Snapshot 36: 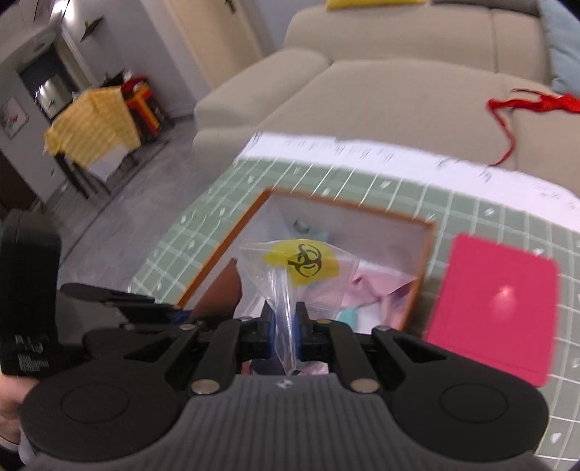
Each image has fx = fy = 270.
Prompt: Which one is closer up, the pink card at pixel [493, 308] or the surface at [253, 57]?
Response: Measured from the camera, the closer of the pink card at pixel [493, 308] and the surface at [253, 57] is the pink card at pixel [493, 308].

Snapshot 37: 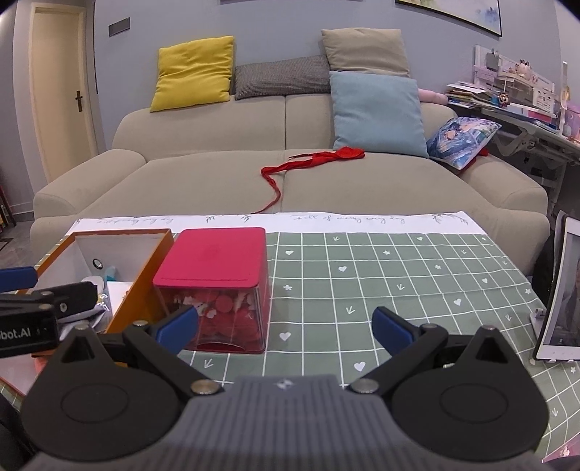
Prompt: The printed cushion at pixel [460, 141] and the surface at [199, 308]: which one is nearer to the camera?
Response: Measured from the camera, the closer of the printed cushion at pixel [460, 141] and the surface at [199, 308] is the surface at [199, 308].

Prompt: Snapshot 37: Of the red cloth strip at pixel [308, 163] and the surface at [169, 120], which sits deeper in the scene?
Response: Out of the red cloth strip at pixel [308, 163] and the surface at [169, 120], the one further from the camera is the surface at [169, 120].

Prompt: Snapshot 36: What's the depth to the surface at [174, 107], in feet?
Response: The estimated depth of the surface at [174, 107] from the camera is 8 ft.

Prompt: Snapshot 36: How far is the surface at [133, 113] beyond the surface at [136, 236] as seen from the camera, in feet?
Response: The difference in camera distance, the surface at [133, 113] minus the surface at [136, 236], is 2 ft.

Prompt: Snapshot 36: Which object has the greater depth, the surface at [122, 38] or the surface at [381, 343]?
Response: Of the surface at [122, 38] and the surface at [381, 343], the camera is farther from the surface at [122, 38].

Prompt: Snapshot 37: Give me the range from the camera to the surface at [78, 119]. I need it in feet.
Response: In camera coordinates, the surface at [78, 119] has a depth of 7 ft.

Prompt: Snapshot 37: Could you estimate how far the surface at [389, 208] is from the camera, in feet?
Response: The surface at [389, 208] lies at roughly 2 ft from the camera.

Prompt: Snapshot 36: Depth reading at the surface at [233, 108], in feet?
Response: The surface at [233, 108] has a depth from the camera of 3 ft.

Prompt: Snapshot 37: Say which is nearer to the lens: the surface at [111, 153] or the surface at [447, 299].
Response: Out of the surface at [111, 153] and the surface at [447, 299], closest to the camera is the surface at [447, 299].

